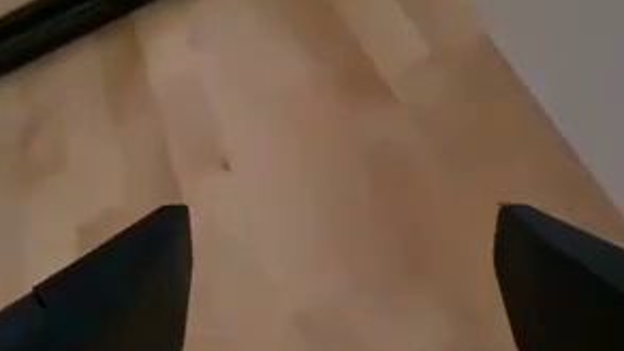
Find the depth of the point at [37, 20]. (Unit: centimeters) 69.3 centimeters.
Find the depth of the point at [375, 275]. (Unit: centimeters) 43.5 centimeters.
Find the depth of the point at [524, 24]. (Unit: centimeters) 40.3 centimeters.
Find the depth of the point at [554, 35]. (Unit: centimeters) 35.9 centimeters.
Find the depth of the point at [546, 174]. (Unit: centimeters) 44.3 centimeters.
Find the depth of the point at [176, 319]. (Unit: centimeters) 9.7 centimeters.
